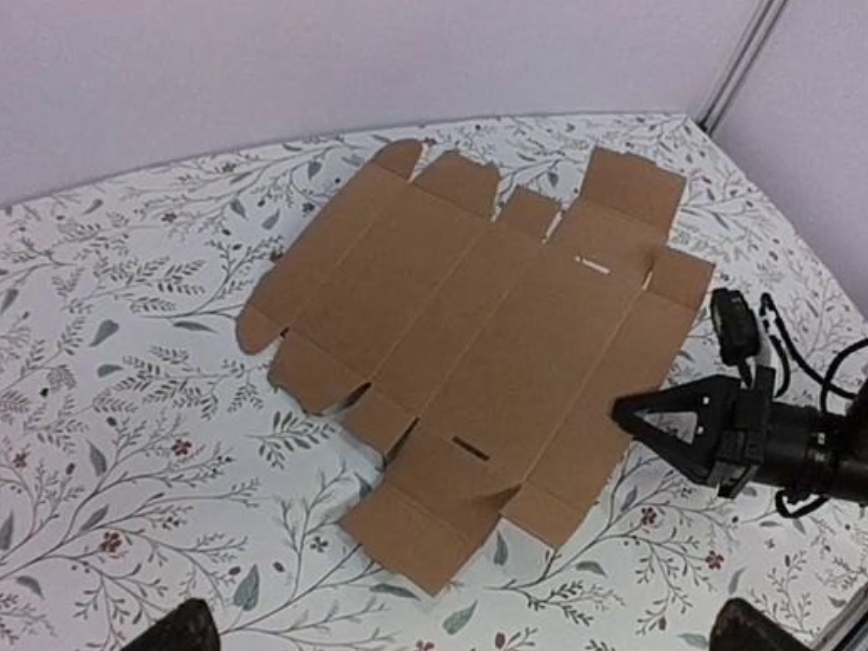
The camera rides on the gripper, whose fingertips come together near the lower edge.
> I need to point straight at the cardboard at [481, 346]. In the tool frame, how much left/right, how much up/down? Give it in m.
The gripper should go 0.012 meters right and 0.093 meters down.
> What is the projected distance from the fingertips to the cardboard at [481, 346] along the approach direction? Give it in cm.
Roughly 32.8 centimeters.
